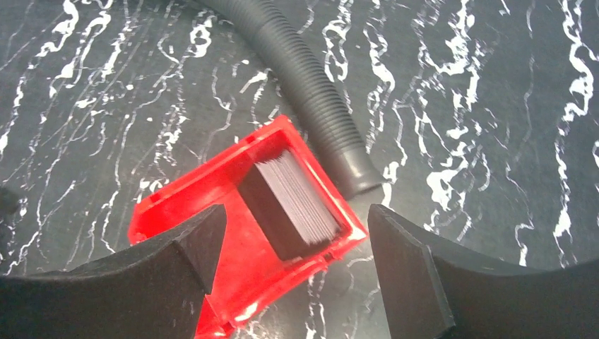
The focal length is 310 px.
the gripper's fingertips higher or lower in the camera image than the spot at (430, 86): lower
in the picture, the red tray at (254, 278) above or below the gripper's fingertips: below
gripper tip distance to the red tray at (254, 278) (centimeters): 17.7
